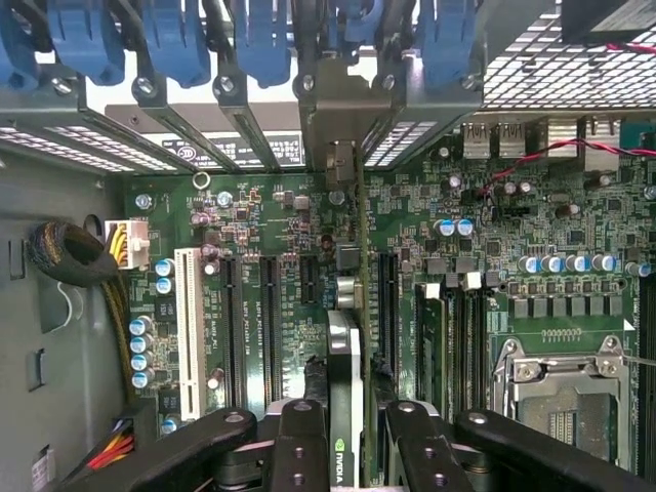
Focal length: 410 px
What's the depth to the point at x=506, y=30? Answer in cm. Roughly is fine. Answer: 10
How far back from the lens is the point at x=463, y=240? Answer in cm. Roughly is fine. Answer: 21
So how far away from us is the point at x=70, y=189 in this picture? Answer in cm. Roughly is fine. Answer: 17
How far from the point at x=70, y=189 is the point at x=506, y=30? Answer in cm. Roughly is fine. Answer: 18
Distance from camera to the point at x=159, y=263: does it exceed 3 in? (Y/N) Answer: Y
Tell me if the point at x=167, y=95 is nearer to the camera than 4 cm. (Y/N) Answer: N
